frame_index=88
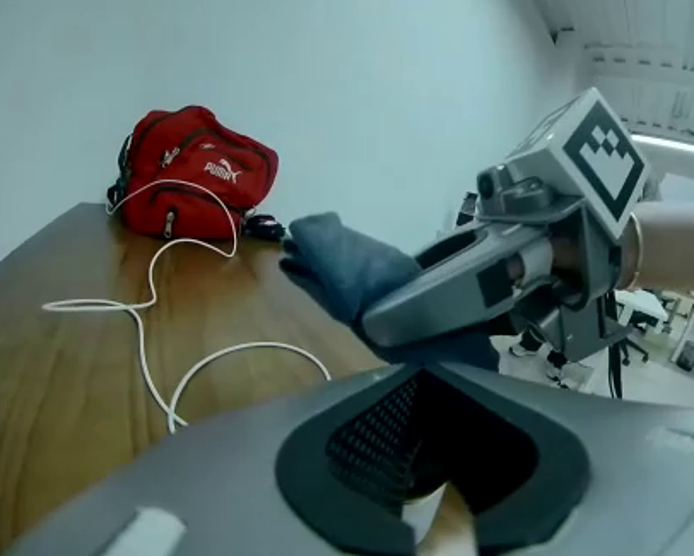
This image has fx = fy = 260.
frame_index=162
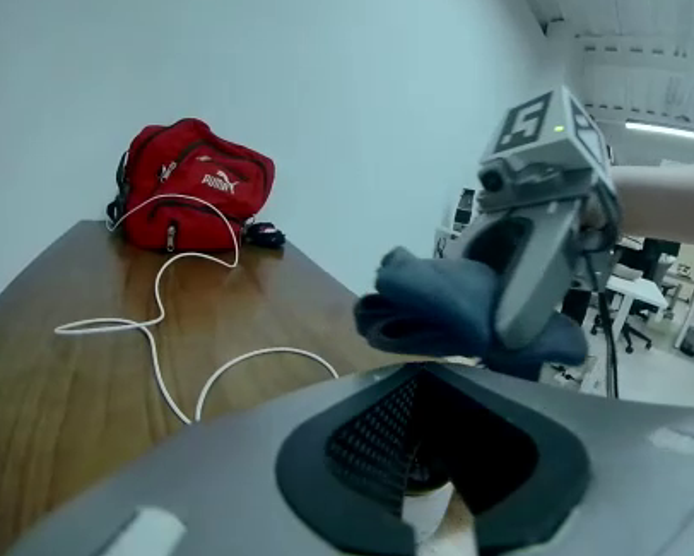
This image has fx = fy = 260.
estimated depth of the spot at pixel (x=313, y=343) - 34.4 centimetres
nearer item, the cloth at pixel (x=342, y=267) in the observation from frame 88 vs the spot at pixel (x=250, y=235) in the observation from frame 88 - the cloth at pixel (x=342, y=267) in the observation from frame 88
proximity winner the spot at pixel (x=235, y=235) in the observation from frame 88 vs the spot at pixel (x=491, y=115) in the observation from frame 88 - the spot at pixel (x=235, y=235) in the observation from frame 88
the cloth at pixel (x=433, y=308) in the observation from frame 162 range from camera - 10.3 centimetres
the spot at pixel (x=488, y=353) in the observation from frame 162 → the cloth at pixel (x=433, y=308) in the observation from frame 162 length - 3.9 centimetres
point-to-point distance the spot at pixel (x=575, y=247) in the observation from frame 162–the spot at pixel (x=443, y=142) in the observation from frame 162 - 133.6 centimetres
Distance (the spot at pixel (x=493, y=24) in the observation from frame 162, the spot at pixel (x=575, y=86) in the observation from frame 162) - 147.4 centimetres
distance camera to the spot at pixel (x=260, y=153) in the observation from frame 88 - 66.6 centimetres
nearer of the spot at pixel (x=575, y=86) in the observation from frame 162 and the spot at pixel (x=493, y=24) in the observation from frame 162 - the spot at pixel (x=493, y=24) in the observation from frame 162
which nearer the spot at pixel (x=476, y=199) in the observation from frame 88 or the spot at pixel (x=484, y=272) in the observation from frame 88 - the spot at pixel (x=484, y=272) in the observation from frame 88
